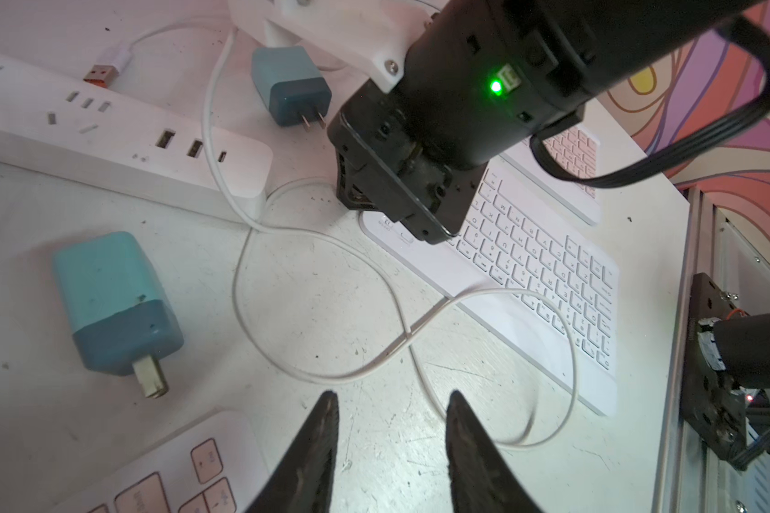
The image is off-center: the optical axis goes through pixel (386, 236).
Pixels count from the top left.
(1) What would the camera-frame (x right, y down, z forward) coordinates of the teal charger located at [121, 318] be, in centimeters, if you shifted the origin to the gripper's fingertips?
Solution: -9.9, -2.2, 1.7
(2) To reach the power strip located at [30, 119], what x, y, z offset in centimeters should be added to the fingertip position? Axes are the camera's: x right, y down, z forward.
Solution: -16.2, -9.9, 4.2
